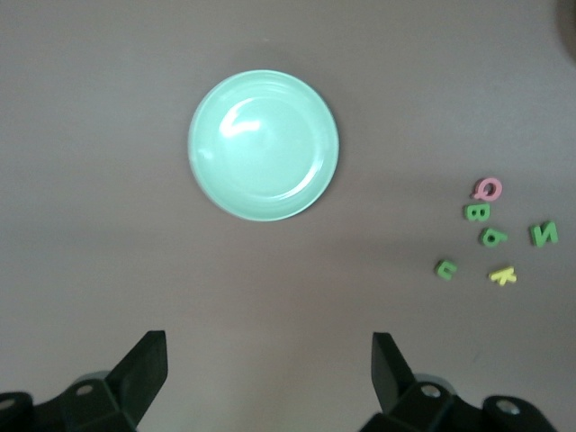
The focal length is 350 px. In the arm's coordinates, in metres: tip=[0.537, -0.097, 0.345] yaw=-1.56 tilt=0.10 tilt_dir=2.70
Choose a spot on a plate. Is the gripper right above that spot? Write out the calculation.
Plate: at (263, 137)
Going straight down, the gripper lands at: (294, 218)
Offset right in the picture ~ -0.042 m
Offset up in the picture ~ 0.118 m
Picture right, in the arm's axes = (cos(yaw), sin(yaw)) = (cos(-1.56), sin(-1.56)) = (0.011, -1.000)
Picture up, in the arm's axes = (-sin(yaw), cos(yaw)) = (1.000, 0.011)
Move = offset right * picture right + offset up * picture up = -0.042 * (0.011, -1.000) + 0.118 * (1.000, 0.011) = (0.118, 0.043) m
Target = tip + move = (0.537, -0.097) + (0.118, 0.043) = (0.655, -0.054) m
Distance to move = sqrt(0.118**2 + 0.043**2) = 0.126 m
Lined up (within 0.02 m)? 0.126 >= 0.02, so no
